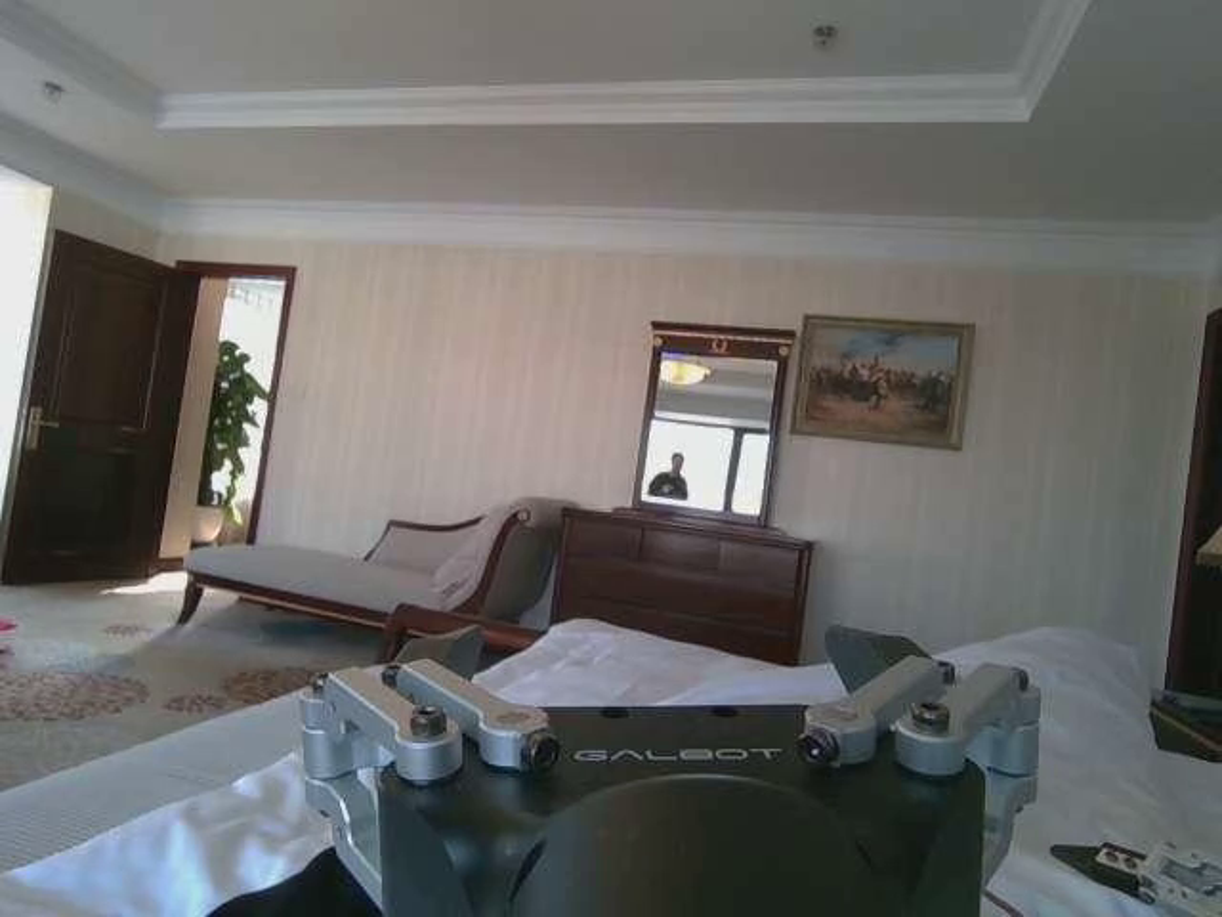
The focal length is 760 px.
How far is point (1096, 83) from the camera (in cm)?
243.3
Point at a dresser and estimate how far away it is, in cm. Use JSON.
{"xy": [694, 581], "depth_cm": 340.5}
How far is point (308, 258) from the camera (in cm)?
461.7
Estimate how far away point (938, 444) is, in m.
3.600
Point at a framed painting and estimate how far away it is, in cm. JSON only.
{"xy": [881, 381], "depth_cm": 368.6}
